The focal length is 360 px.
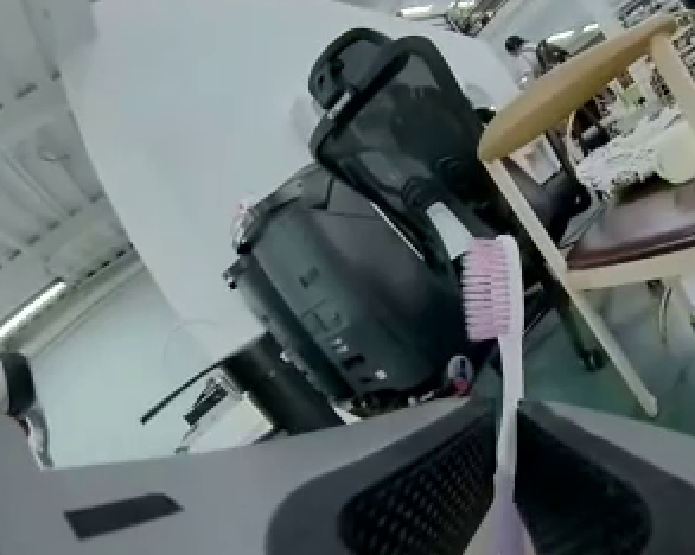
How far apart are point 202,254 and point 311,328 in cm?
58.2

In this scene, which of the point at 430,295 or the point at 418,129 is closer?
the point at 418,129

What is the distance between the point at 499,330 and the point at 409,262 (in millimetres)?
1336

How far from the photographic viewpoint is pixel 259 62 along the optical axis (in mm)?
2831

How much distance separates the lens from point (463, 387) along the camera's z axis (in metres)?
1.29

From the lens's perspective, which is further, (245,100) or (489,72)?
(489,72)

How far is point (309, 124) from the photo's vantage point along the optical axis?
8.941 feet

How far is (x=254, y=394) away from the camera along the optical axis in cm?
26.2

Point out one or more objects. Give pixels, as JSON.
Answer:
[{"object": "toothbrush", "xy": [508, 485]}]

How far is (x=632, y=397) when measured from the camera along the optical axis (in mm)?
652

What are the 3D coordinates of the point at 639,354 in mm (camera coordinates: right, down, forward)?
(739, 241, 735)

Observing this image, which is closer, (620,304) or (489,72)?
(620,304)

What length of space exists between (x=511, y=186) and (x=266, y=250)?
116.7 centimetres

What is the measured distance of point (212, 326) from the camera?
1.67 meters

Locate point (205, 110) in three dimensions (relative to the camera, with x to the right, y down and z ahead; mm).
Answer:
(-1115, -1161, 2632)

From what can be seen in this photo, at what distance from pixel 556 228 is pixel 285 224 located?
0.98 meters

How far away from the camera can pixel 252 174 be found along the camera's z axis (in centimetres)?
266.9

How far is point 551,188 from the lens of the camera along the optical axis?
82.3 centimetres
